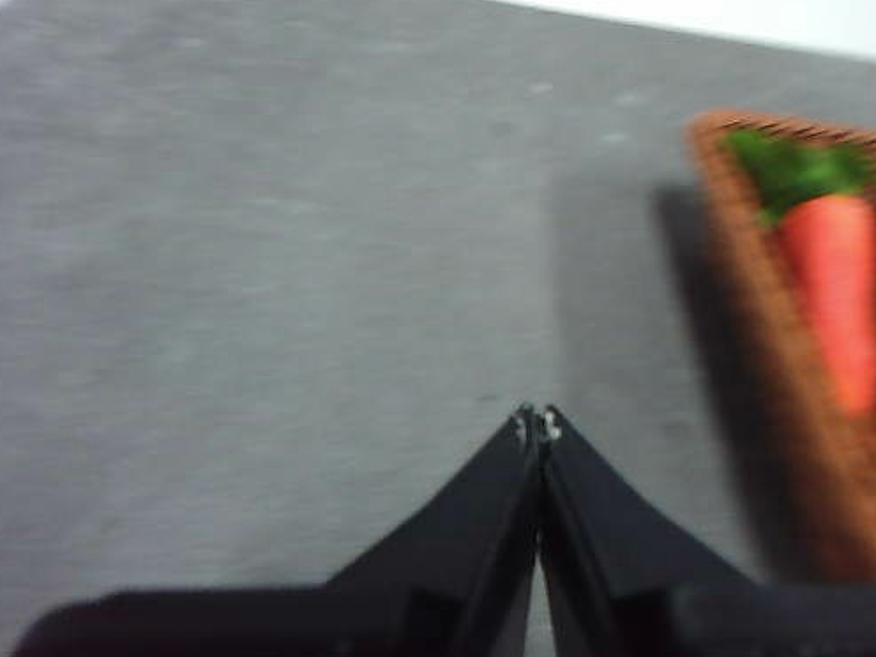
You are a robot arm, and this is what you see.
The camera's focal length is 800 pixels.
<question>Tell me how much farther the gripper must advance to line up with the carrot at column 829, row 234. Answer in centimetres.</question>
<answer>23.5 centimetres</answer>
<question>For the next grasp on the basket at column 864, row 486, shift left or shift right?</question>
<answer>right</answer>
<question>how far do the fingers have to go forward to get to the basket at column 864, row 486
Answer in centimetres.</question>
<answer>7.8 centimetres</answer>
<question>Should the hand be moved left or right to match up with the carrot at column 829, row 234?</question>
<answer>right</answer>
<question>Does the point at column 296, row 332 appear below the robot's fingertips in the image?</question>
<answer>no</answer>
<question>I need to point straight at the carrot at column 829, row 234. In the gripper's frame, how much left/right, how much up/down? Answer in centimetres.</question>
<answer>right 12.8 centimetres / down 3.8 centimetres</answer>
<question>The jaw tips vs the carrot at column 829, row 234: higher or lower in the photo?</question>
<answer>lower</answer>
